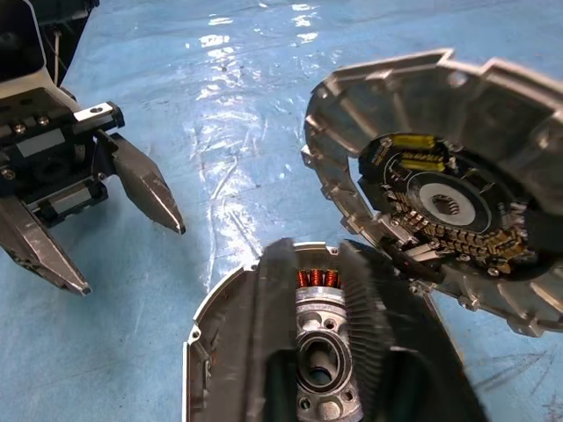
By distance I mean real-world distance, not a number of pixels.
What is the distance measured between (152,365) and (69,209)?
0.096 metres

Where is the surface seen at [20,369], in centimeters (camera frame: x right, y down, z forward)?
(-11.9, 7.3, 15.9)

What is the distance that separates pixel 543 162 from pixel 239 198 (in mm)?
176

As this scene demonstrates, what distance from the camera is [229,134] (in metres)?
0.274

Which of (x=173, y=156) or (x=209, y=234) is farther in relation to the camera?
(x=173, y=156)

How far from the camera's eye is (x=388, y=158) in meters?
0.100

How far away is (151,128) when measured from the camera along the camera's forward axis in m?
0.289

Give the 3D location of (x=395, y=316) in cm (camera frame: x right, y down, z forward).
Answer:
(2.2, 2.0, 6.6)

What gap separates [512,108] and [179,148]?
23.7 centimetres

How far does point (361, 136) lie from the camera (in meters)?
0.096

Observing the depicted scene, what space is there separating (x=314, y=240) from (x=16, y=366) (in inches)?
6.19

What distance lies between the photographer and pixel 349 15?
1.414 feet

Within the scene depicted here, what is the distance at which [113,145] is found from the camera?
7.07 inches

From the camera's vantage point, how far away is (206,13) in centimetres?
48.1

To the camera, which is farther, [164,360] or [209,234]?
[209,234]

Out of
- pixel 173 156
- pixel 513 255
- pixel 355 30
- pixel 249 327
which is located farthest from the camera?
pixel 355 30

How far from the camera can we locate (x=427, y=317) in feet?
0.218

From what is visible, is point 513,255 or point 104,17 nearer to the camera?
point 513,255

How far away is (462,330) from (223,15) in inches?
18.72

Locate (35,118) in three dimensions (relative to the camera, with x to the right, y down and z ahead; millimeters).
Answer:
(-113, -44, 160)

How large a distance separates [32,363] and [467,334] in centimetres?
19.9

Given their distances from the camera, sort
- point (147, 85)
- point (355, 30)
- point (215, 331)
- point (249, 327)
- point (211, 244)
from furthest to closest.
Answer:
point (355, 30) > point (147, 85) > point (211, 244) > point (215, 331) > point (249, 327)

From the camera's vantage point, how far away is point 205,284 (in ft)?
0.597
